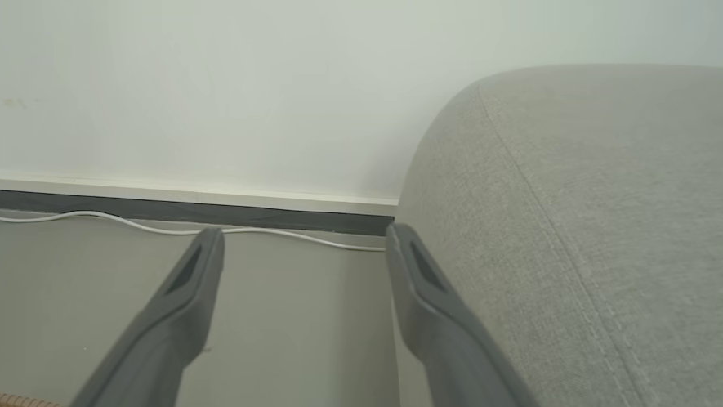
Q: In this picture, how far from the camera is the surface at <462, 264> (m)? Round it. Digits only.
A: 0.25
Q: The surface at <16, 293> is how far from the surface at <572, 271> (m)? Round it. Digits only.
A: 0.67
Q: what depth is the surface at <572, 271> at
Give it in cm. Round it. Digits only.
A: 19
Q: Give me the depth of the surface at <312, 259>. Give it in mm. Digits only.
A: 635
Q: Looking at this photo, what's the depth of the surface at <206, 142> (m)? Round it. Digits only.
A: 0.58
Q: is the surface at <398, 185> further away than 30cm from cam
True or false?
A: True.
